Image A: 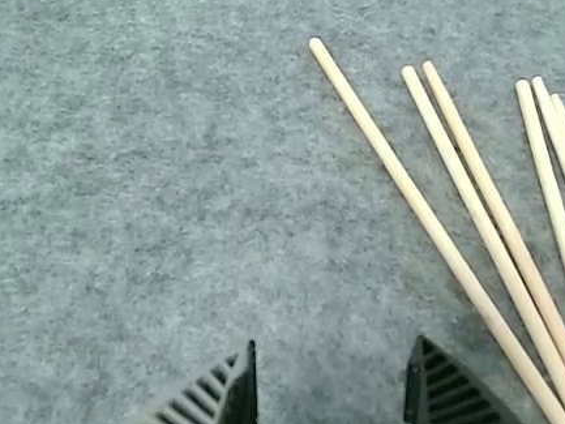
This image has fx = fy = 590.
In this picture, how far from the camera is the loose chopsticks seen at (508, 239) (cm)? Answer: approximately 20.9 cm
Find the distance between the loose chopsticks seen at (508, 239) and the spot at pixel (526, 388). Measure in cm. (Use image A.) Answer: approximately 5.4 cm
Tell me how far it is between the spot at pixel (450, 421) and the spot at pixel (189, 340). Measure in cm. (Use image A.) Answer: approximately 10.8 cm
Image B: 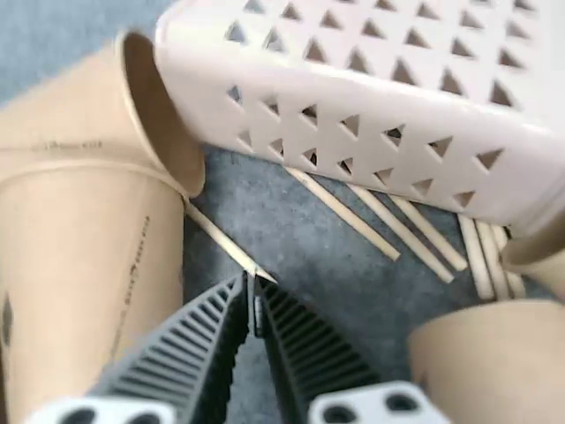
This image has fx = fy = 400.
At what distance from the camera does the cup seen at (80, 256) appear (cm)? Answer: approximately 12.7 cm
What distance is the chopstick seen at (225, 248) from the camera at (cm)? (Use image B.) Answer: approximately 18.8 cm
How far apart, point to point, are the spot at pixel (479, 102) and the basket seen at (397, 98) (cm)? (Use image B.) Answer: approximately 2.6 cm
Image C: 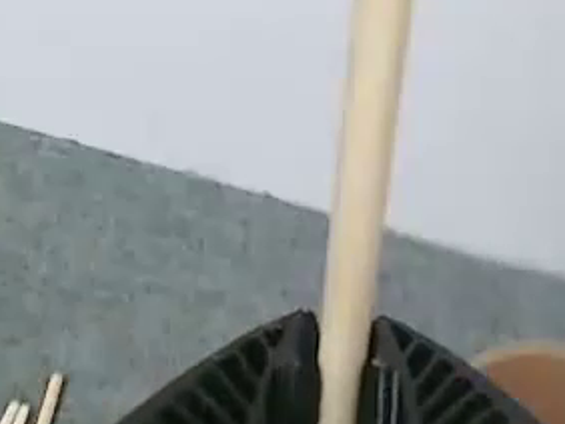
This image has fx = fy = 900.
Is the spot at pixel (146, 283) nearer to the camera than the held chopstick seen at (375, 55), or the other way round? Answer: the held chopstick seen at (375, 55)
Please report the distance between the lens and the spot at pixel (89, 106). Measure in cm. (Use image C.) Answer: approximately 56.6 cm
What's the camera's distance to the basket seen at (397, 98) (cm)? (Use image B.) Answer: approximately 13.7 cm
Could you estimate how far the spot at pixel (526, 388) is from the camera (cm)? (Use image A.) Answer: approximately 18.2 cm
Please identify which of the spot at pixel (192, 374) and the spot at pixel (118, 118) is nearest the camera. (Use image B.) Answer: the spot at pixel (192, 374)
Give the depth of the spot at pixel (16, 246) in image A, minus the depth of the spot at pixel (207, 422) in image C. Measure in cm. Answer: 9.9 cm
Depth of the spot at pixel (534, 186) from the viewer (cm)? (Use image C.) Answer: approximately 51.3 cm
